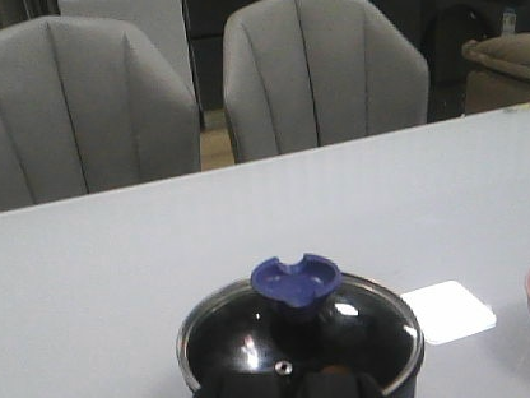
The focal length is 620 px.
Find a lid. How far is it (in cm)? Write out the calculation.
Position in the image: (359, 328)
Edges: (185, 321), (419, 327)
Size in pixels = √((419 - 185)² + (327 - 321)²) = 234 px
Real size ≈ 16.8 cm
Depth = focal length · real size / size in pixels = 620 · 16.8 / 234 = 44.5 cm
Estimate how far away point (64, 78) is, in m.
1.27
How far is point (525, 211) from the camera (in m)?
0.77
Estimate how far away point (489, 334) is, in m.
0.56
